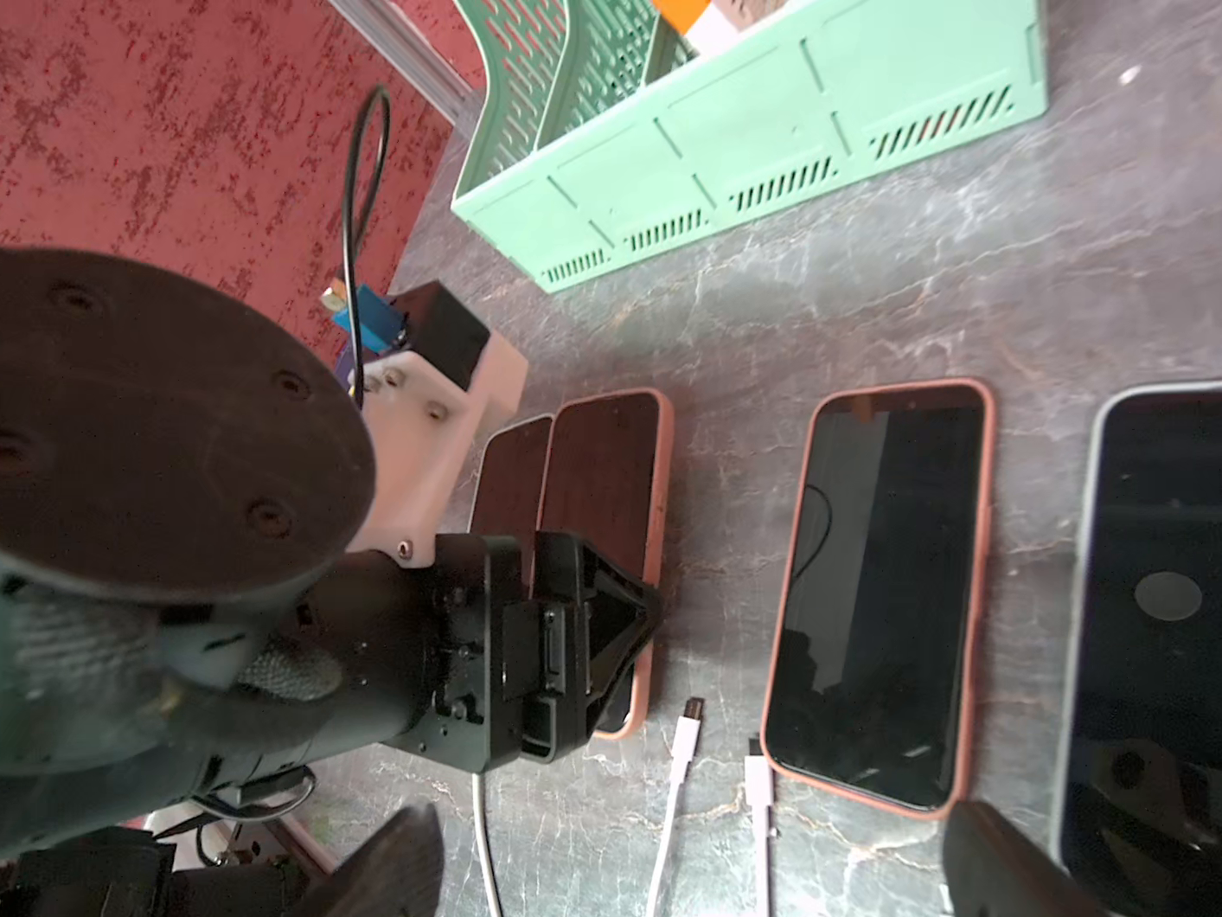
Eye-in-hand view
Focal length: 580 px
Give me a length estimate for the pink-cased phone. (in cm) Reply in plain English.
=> The longest side of the pink-cased phone is approximately 15.1 cm.
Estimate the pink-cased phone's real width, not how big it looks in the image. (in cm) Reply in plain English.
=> The physical width of the pink-cased phone comes out to 7.4 cm.
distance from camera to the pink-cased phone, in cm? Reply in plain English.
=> From the viewpoint of this photo, the pink-cased phone is 22.4 cm away.
